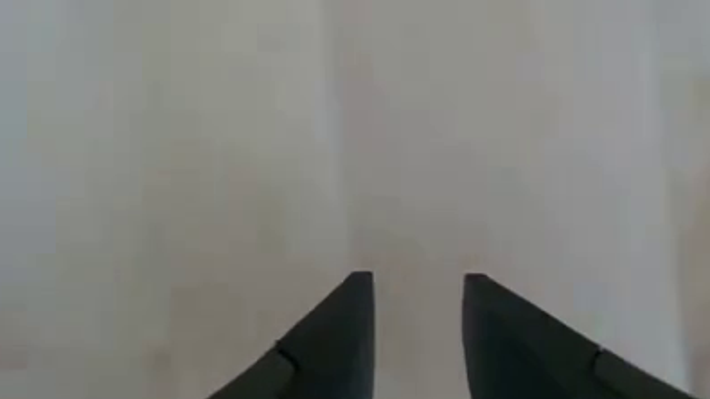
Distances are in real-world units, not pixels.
Please determine how far apart pixel <166, 230> and pixel <550, 160> are. A rough figure will do. About 10 centimeters, straight-line.
Could you estimate how far pixel <27, 317> is from the camera? A rough figure will do. That's 14 centimeters.
Estimate the camera's range to pixel <159, 239>. A rough figure will do. Maybe 14 centimeters.
Range to pixel <353, 15>? A rough figure will do. I'd say 15 centimeters.
Can you measure pixel <103, 304> to pixel <159, 239>? A rough figure will do. Around 2 centimeters, point to point.
